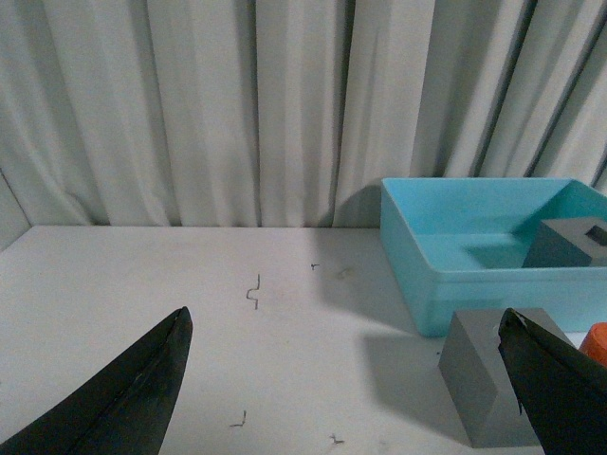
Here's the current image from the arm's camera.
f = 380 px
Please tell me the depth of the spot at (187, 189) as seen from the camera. 592 millimetres
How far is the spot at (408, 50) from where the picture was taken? 476 millimetres
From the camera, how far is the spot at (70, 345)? 423 millimetres
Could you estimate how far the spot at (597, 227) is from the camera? 496 millimetres
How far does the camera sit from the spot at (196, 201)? 607 millimetres
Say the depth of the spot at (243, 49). 485 millimetres
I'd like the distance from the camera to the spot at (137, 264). 548 millimetres
